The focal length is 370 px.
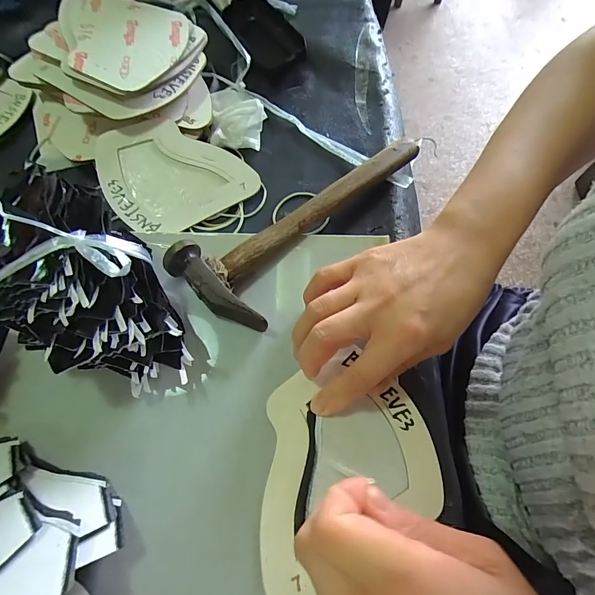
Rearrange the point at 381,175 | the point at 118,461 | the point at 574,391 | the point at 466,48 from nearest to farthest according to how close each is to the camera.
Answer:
1. the point at 574,391
2. the point at 118,461
3. the point at 381,175
4. the point at 466,48

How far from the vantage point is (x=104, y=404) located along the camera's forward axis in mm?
253

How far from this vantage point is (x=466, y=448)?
1.041ft

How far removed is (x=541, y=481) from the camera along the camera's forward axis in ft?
0.77

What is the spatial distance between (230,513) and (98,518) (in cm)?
7.4

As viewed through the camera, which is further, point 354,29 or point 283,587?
point 354,29

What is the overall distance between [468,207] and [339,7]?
1.196 feet

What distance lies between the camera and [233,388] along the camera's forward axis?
0.25m

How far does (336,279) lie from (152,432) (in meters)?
0.16

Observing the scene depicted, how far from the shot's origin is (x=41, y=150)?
0.37 m

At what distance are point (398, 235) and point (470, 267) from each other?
110 millimetres

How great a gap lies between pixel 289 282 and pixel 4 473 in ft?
0.70

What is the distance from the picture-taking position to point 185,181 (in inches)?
13.43

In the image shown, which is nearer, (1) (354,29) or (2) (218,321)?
(2) (218,321)

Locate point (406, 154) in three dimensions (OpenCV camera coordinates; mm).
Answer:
(99, -131, 337)

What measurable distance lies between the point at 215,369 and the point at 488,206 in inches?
8.35

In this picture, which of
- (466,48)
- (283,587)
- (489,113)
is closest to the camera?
(283,587)

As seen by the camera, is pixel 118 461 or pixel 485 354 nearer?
pixel 118 461

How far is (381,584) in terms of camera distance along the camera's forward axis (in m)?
0.14

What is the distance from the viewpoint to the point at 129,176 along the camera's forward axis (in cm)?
33.8

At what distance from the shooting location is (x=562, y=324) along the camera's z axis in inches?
7.36

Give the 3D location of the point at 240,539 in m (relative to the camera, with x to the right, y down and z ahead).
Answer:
(-0.033, 0.142, 0.217)

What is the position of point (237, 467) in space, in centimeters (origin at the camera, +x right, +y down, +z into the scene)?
(-3.8, 10.7, 23.3)
